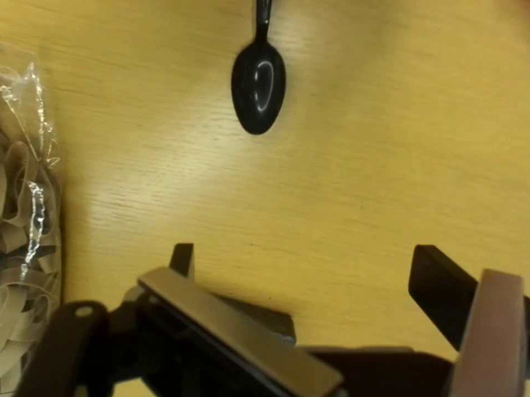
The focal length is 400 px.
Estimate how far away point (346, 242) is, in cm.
33.3
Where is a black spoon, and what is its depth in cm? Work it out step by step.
Location: (259, 66)
Endpoints: (233, 67), (284, 67)
Span in pixels = 284 − 233 = 51 px
Actual span ≈ 3.2 cm
Distance = focal length × actual span ÷ span in pixels = 400 × 3.2 ÷ 51 = 25.1 cm
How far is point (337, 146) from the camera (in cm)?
29.5
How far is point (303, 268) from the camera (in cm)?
34.4
